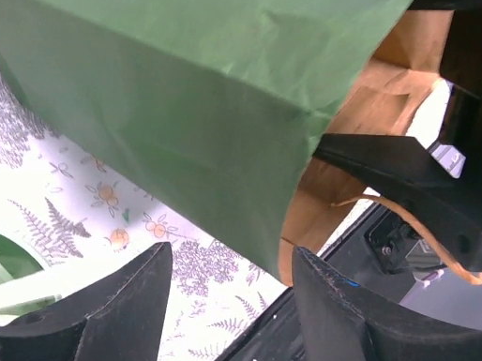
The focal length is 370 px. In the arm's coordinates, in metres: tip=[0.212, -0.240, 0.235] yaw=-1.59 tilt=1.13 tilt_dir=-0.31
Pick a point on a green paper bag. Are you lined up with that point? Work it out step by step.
Green paper bag: pixel (183, 59)
Where the gripper would land if it went straight down: (111, 262)
Gap right in the picture ≈ -0.031 m (measured in the arm's xy plane; from this camera angle, the point appears right of the landing spot)
Gap up in the picture ≈ 0.063 m
Picture right, in the arm's axes = (cos(yaw), sin(yaw)) = (cos(-1.59), sin(-1.59)) = (-0.019, -1.000)
Picture up, in the arm's axes = (-sin(yaw), cos(yaw)) = (1.000, -0.019)
Move = gap right * picture right + gap up * picture up = -0.031 * (-0.019, -1.000) + 0.063 * (1.000, -0.019) = (0.064, 0.030) m
Target = tip + move = (0.212, -0.240) + (0.064, 0.030) = (0.276, -0.210) m
Length of the move = sqrt(0.064^2 + 0.030^2) = 0.071 m
Lined up (within 0.02 m)? 0.071 >= 0.02, so no
